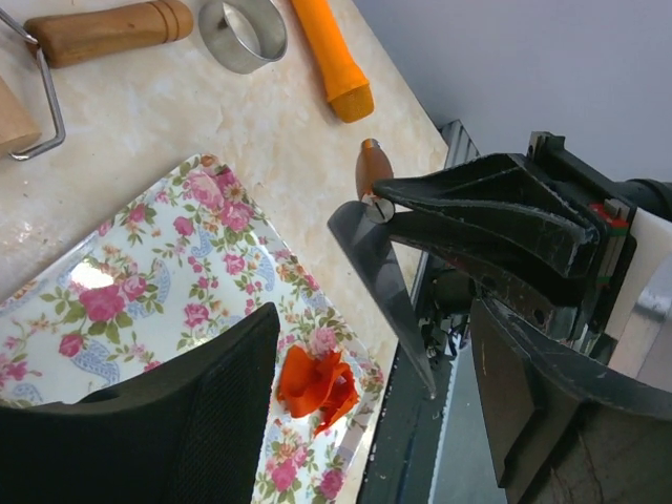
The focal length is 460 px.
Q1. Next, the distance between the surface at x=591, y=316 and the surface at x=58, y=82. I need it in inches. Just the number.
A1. 13.6

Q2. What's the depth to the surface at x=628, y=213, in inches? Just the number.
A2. 6.9

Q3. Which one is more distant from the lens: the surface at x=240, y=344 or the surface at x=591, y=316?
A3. surface at x=591, y=316

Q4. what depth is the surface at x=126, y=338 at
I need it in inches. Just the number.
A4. 12.2

